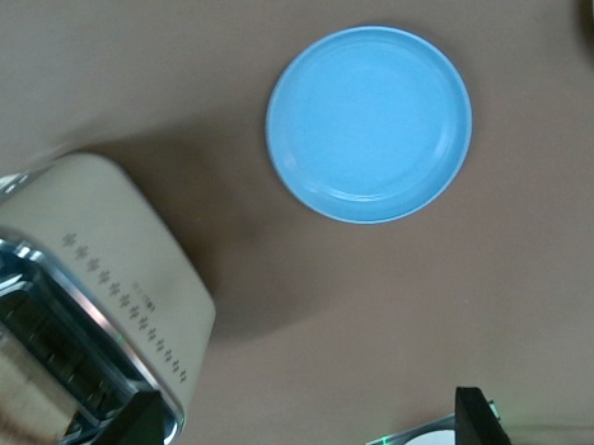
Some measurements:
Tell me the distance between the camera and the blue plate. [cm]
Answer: 48.9 centimetres
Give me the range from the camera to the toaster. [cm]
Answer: 35.8 centimetres
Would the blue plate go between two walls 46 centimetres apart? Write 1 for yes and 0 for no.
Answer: 1
